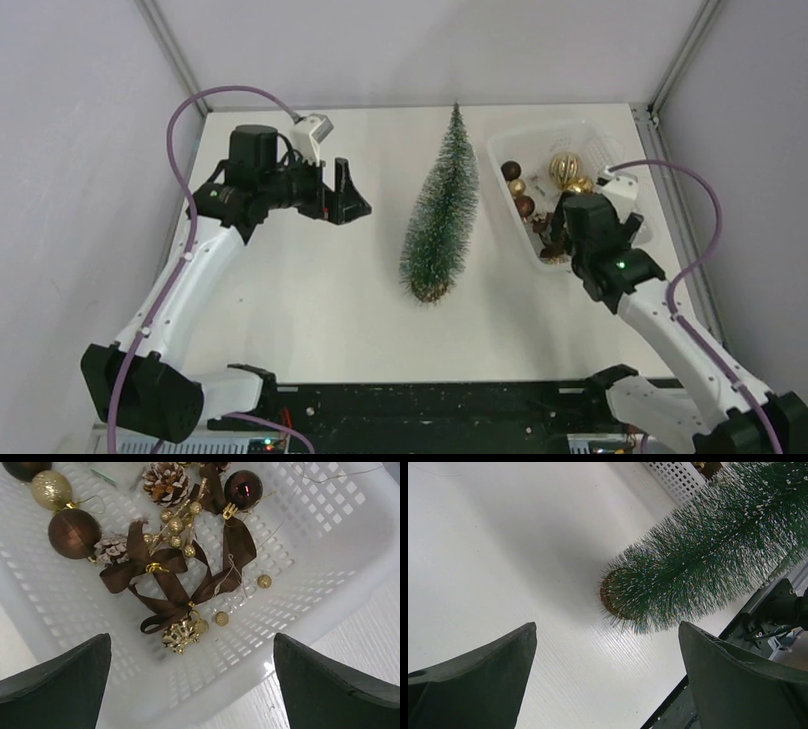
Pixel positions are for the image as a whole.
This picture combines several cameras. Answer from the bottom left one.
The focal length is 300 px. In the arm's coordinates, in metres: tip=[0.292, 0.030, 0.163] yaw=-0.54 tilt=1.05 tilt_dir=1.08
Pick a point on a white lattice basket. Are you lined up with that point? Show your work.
White lattice basket: at (371, 537)
Where the gripper would land if it went straight down: (205, 648)
Gap right in the image ~ 0.124 m
Gap up in the image ~ 0.074 m
Image right, in the arm's axes = (cos(yaw), sin(yaw)) = (cos(-0.54), sin(-0.54)) = (0.858, -0.514)
Image up, in the arm's axes = (-sin(yaw), cos(yaw)) = (0.514, 0.858)
Move = gap right * image right + gap up * image up = 0.124 * (0.858, -0.514) + 0.074 * (0.514, 0.858) = (0.144, 0.000) m
New position = tip + move = (0.292, 0.030) + (0.144, 0.000) = (0.436, 0.030) m
Length of the move = sqrt(0.144**2 + 0.000**2) = 0.144 m
Lined up (within 0.02 m)? 0.144 >= 0.02, so no
